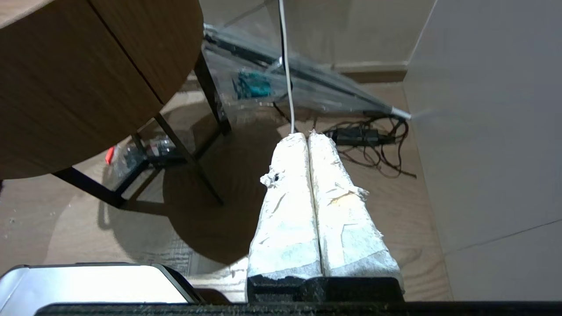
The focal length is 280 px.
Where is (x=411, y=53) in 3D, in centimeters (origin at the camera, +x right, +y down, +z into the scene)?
(35.5, -29.3, 75.4)

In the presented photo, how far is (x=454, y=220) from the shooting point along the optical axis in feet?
1.86

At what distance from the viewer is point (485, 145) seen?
18.09 inches

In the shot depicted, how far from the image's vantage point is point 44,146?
263 mm

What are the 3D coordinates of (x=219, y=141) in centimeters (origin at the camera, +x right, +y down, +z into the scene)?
(-17.2, -5.7, 79.0)

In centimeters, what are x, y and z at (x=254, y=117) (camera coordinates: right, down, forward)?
(-7.6, -12.5, 81.1)

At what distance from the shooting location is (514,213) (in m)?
0.40

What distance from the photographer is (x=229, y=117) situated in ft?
2.69

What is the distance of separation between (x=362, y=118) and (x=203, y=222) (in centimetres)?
51.5

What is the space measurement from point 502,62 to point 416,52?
33.8cm

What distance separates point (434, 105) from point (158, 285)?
655 millimetres

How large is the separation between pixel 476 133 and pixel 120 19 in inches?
21.44

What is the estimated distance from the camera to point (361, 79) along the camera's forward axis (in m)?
0.83

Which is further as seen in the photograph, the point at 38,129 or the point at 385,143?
the point at 385,143

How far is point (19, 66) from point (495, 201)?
0.60m

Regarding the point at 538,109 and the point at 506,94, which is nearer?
the point at 538,109

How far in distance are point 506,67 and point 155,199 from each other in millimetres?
780

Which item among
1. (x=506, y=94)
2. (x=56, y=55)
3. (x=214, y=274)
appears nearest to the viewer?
(x=56, y=55)

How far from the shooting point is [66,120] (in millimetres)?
254

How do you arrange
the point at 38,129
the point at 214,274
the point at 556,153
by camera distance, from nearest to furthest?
the point at 38,129, the point at 556,153, the point at 214,274

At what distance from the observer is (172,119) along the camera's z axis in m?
0.85

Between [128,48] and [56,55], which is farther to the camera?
[128,48]

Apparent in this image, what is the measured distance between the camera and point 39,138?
0.833ft
